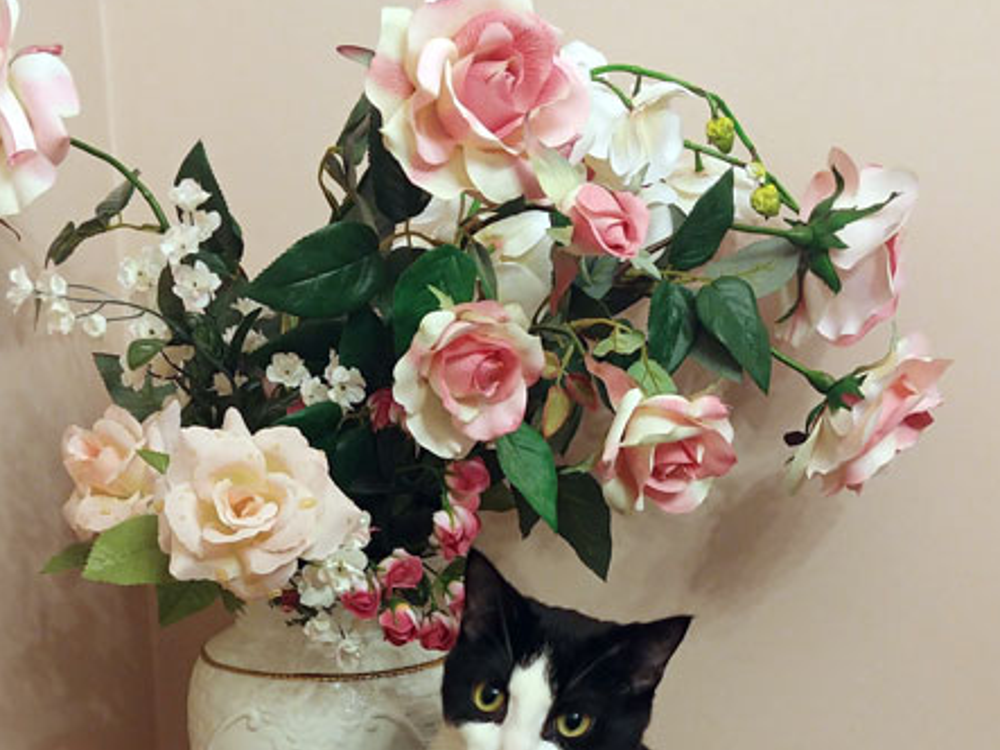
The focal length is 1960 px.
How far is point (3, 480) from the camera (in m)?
1.080
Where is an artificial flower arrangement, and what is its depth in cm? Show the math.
Position in the image: (430, 312)
Edges: (14, 294), (944, 367)
Size in pixels = √((944 - 14)² + (367 - 294)²) = 933 px
Real size ≈ 46.1 cm
Depth = focal length × real size / size in pixels = 1960 × 46.1 / 933 = 96.8 cm
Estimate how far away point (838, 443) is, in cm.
103.0
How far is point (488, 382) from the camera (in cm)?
90.7
